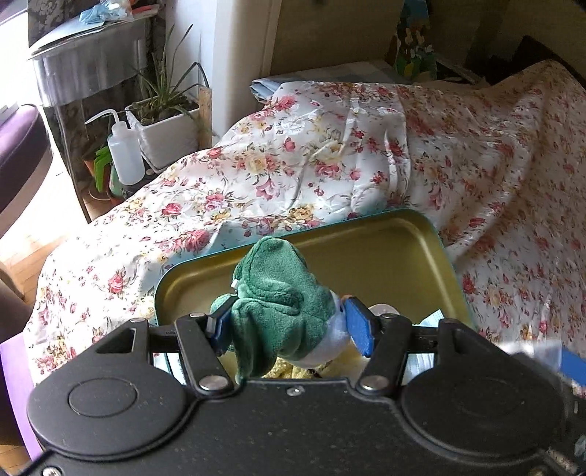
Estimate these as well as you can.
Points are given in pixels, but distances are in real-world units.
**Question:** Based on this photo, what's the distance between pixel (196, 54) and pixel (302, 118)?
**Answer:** 29.7 cm

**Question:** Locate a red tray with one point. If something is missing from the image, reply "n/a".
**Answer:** n/a

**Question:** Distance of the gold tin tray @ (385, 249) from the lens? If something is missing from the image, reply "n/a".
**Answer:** 30.0 cm

